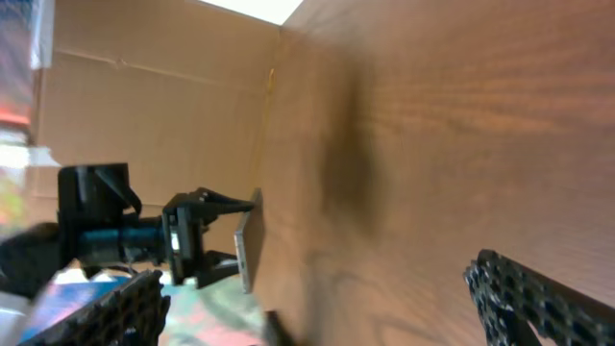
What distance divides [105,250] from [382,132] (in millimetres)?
348

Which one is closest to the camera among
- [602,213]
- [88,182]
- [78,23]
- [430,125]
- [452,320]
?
[602,213]

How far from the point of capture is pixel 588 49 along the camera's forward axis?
19.0cm

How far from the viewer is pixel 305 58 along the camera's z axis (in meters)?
0.676

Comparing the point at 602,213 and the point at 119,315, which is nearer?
the point at 119,315

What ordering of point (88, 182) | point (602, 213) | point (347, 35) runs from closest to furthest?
point (602, 213) → point (88, 182) → point (347, 35)

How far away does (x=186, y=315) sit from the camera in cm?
100.3

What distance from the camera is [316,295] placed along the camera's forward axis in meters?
0.488

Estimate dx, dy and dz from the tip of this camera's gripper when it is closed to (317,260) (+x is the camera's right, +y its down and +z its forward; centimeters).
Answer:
(2.1, 10.8, 40.4)

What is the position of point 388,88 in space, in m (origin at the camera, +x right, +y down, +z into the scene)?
(0.102, -0.100, 0.378)

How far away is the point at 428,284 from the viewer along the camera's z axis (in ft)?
0.927

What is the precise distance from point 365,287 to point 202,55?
79.4cm

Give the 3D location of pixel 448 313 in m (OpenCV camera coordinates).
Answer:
(0.120, 0.119, 0.259)

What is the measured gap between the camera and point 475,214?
247 millimetres

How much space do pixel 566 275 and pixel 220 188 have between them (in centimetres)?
88.9

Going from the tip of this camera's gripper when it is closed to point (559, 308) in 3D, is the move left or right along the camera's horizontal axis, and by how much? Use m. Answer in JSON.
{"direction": "right", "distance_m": 0.052}

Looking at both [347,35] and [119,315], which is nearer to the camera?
[119,315]

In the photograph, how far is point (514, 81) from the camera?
231 millimetres

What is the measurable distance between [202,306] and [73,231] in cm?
77.2

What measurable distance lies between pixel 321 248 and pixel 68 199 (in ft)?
1.102

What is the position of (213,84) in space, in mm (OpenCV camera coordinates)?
(-268, -258, 918)

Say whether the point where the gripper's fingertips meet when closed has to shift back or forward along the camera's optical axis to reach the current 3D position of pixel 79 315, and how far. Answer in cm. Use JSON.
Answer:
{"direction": "back", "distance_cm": 2.6}

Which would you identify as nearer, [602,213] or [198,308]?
[602,213]

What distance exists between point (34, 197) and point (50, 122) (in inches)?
7.93

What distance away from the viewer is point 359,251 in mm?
392

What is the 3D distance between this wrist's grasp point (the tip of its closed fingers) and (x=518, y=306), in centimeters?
5.5

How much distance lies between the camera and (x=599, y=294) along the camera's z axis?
171mm
